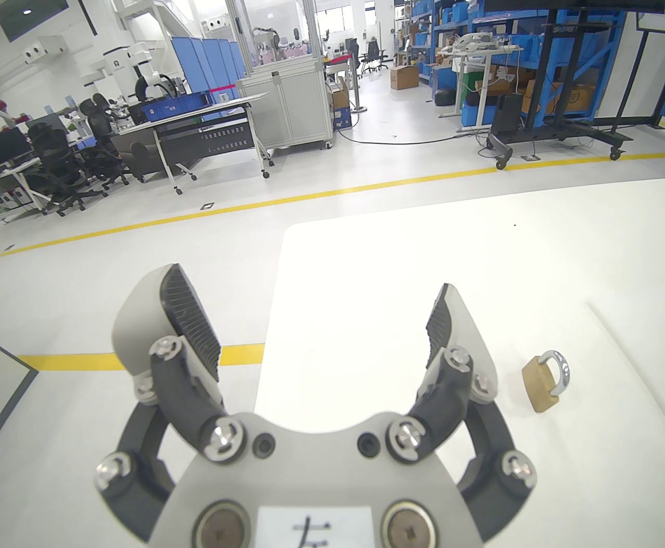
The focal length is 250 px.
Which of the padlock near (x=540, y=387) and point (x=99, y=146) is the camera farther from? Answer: point (x=99, y=146)
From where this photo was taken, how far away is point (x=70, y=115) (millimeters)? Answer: 3344 millimeters
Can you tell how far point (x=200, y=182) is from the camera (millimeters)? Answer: 2909 millimeters
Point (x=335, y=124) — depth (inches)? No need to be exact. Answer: 134 inches
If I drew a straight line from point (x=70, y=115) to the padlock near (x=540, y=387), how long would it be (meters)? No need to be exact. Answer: 5.63 meters
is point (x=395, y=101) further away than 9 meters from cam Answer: nope
